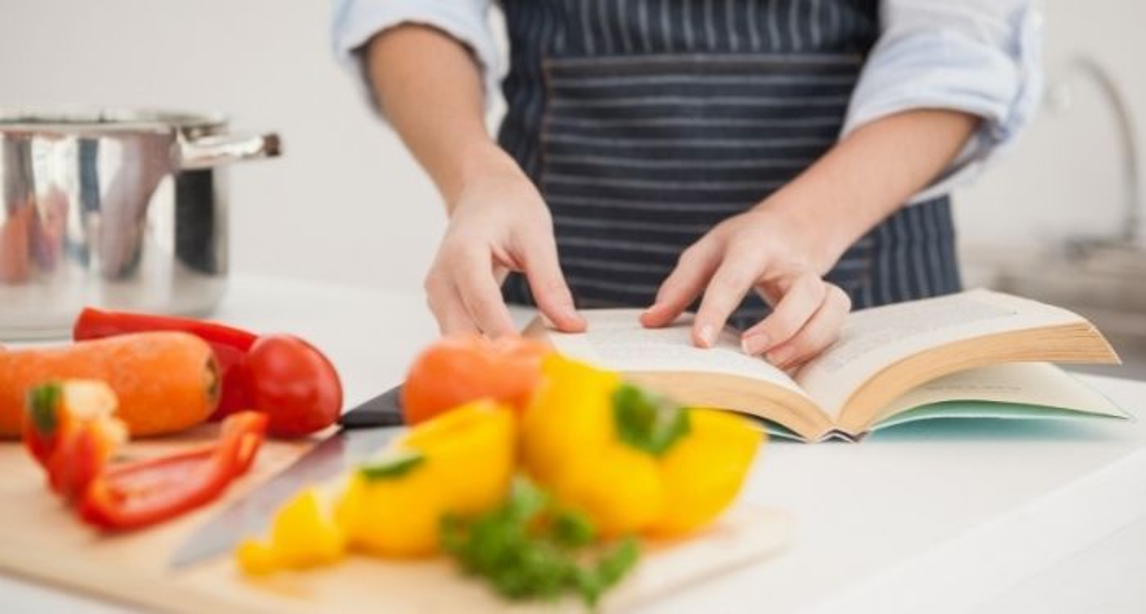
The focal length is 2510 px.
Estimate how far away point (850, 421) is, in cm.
118.7
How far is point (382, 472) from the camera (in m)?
0.919
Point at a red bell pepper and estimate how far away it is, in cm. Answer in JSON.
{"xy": [172, 478], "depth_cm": 99.1}
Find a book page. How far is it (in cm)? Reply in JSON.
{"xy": [914, 336], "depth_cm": 123.2}
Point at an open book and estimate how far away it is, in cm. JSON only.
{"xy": [868, 364], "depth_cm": 121.3}
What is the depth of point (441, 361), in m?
1.003
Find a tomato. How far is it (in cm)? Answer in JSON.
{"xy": [472, 375], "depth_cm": 98.5}
